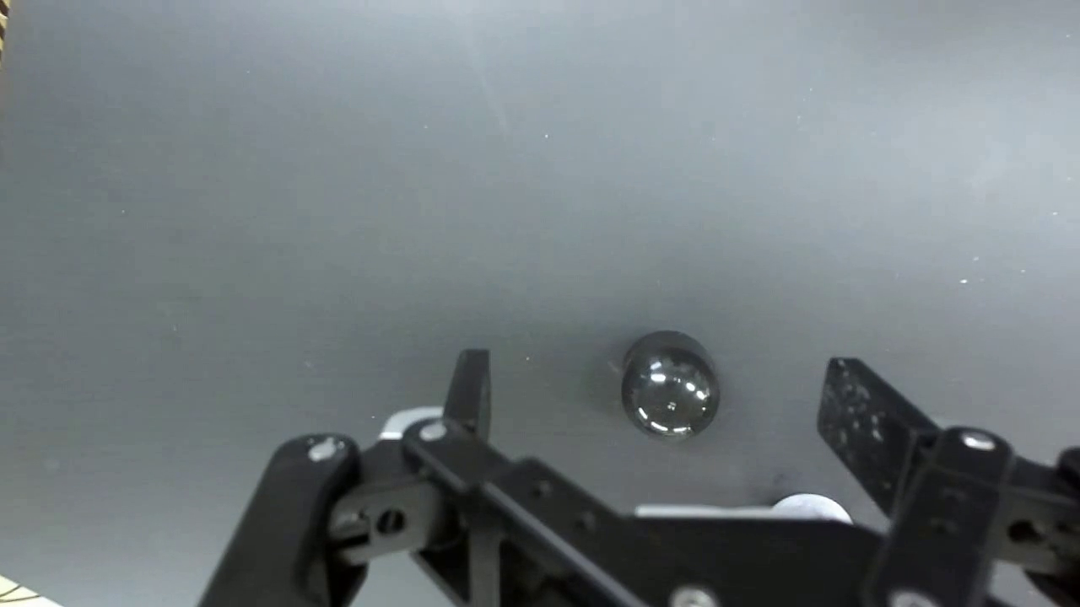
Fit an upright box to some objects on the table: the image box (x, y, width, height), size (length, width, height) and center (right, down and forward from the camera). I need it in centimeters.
black glossy ball: [622, 331, 99, 109], [5.0, 4.7, 4.7], [7.1, 4.2, 34.3] cm

